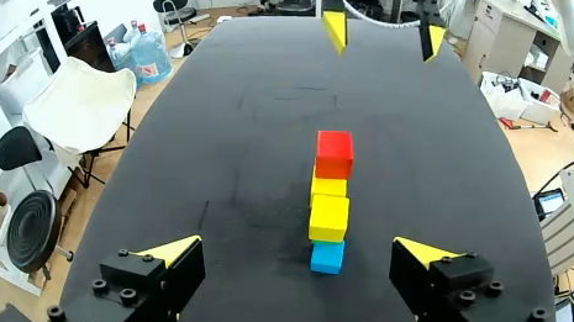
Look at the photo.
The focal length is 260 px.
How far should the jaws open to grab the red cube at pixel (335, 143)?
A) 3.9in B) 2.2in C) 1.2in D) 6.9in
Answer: C)
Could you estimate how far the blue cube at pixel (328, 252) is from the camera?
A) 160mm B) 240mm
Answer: B)
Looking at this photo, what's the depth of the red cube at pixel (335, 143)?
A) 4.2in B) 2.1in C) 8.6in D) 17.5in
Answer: C)
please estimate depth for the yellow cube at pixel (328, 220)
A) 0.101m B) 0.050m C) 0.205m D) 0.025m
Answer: C)
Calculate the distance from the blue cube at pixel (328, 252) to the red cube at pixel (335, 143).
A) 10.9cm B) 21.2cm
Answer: A)
